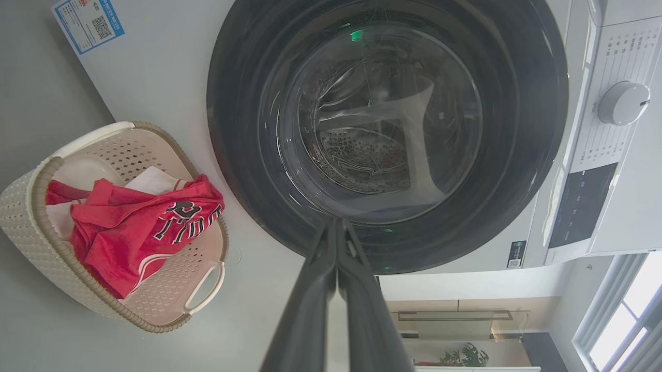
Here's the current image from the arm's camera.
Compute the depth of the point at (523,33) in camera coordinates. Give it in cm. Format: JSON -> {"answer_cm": 23.0}
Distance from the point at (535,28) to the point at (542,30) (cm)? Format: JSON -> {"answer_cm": 0.7}
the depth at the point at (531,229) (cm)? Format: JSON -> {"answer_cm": 35.3}
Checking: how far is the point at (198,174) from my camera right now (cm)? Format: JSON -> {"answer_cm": 35.2}
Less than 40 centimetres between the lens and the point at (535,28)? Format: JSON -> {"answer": true}
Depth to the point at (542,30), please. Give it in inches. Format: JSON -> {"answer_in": 8.7}
